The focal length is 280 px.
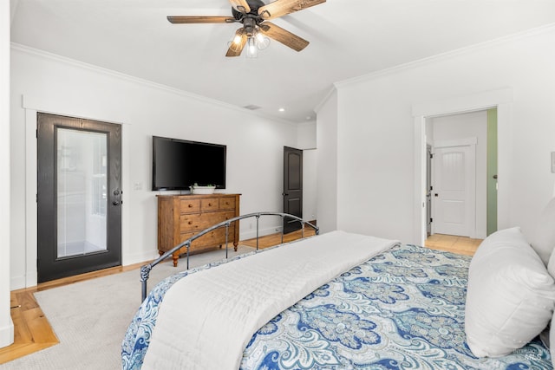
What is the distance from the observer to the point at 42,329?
2270 mm

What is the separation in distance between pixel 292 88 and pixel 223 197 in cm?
201

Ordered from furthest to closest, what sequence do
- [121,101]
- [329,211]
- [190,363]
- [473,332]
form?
[329,211], [121,101], [190,363], [473,332]

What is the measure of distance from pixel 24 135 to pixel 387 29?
3.94 meters

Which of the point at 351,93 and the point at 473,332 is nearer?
the point at 473,332

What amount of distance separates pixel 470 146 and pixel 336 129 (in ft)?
10.9

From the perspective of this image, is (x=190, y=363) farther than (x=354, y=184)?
No

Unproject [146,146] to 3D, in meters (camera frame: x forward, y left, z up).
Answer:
(4.13, 1.91, 0.57)

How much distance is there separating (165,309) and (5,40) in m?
2.30

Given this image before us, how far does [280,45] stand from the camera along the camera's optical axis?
2984mm

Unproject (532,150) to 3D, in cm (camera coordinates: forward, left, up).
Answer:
(280, -251, 34)

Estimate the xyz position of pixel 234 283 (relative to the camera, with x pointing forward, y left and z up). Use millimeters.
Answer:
(1302, 197, -453)

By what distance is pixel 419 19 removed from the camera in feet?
8.34

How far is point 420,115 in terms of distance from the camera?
3459 millimetres

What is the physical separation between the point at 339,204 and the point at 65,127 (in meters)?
3.68

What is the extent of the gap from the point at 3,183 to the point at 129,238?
2.07 m

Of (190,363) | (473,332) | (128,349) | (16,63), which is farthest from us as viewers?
(16,63)

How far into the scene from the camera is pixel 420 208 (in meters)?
3.45

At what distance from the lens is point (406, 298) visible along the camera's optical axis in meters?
1.29

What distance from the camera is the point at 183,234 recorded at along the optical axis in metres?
4.01

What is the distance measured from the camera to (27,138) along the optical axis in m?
3.12

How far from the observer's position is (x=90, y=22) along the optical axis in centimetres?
258

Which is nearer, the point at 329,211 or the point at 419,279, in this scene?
the point at 419,279
